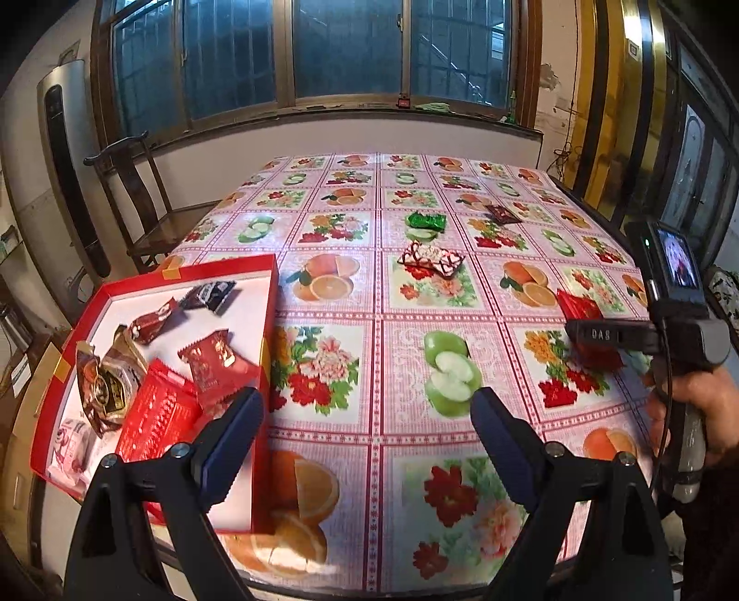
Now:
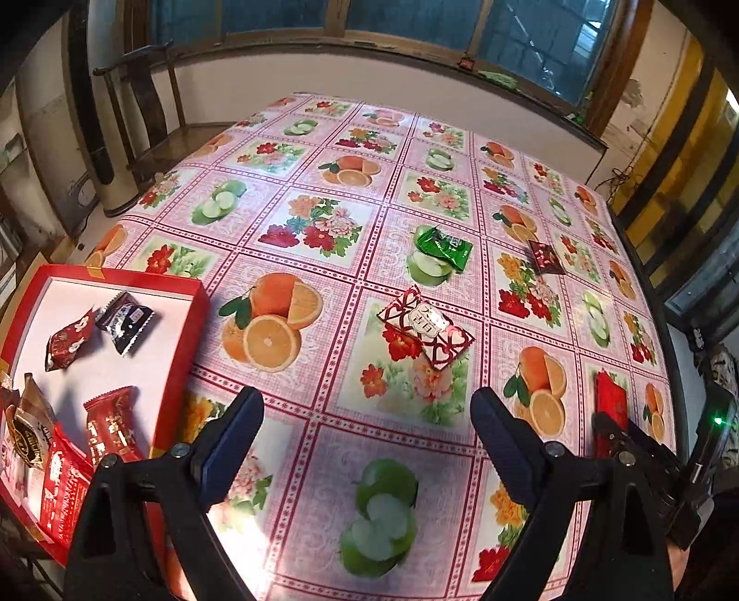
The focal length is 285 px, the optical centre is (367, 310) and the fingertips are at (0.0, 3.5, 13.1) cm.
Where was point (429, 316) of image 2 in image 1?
[431, 250]
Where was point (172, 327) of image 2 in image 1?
[254, 292]
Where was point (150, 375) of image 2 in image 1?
[243, 320]
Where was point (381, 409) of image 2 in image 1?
[421, 304]
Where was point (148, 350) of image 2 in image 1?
[236, 309]
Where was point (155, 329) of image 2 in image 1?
[237, 298]
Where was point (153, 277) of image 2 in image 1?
[231, 262]
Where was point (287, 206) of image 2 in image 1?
[310, 223]
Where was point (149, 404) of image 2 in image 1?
[245, 338]
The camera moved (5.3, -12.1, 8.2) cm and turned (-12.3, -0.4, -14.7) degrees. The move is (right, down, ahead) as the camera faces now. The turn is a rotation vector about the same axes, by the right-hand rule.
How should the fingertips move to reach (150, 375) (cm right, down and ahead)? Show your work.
In image 1: (243, 320)
Lens distortion: too large to triangulate
Depth ≈ 16.2 cm
Right of the camera ≈ -16.1 cm
Down from the camera ≈ 4.8 cm
Offset = (right, down, depth) − fingertips = (-16.1, 4.8, 16.2) − (0.0, 3.5, 13.1) = (-16.1, 1.3, 3.1) cm
Between the fingers? no
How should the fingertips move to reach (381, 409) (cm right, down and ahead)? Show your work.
In image 1: (421, 304)
Lens distortion: small
With the camera's turn undone = (421, 304) rotated by (12.3, 0.4, 14.7) degrees = (432, 257)
Parallax in y = 257 − 409 = -152 px
Pixels from centre = 257 − 310 = -53 px
Depth = (focal length × move down − pixels from centre × move ahead) / parallax = (285 × (-12.1) − (-53) × 8.2) / (-152) = (-3448.5 − (-434.6)) / (-152) = -3013.9 / (-152) = 19.8 cm
Right of the camera ≈ 1.0 cm
Down from the camera ≈ 7.2 cm
Offset = (right, down, depth) − fingertips = (1.0, 7.2, 19.8) − (0.0, 3.5, 13.1) = (1.0, 3.7, 6.7) cm
Between the fingers? no
